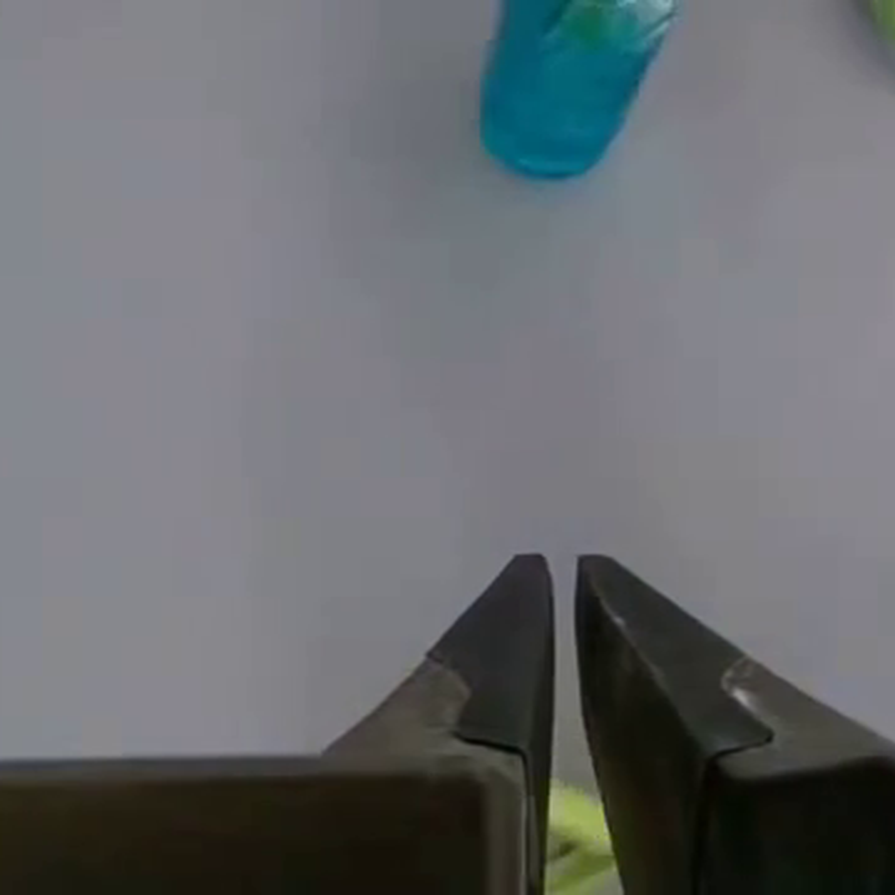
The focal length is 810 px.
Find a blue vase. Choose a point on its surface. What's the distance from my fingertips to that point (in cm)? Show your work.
Where the fingertips would meet: pixel (562, 595), depth ≈ 11.0 cm
Blue vase: pixel (575, 48), depth ≈ 28.8 cm
Ahead = object depth − fingertip depth = 28.8 − 11.0 = 17.8 cm
Right of the fingertips ≈ 2.1 cm
Down from the fingertips ≈ -16.5 cm
Total distance = √(ahead² + right² + down²) = √(17.8² + 2.1² + (-16.5)²) = 24.4 cm
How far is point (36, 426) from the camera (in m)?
0.299
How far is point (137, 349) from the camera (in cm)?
31.1
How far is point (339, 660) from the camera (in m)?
0.299
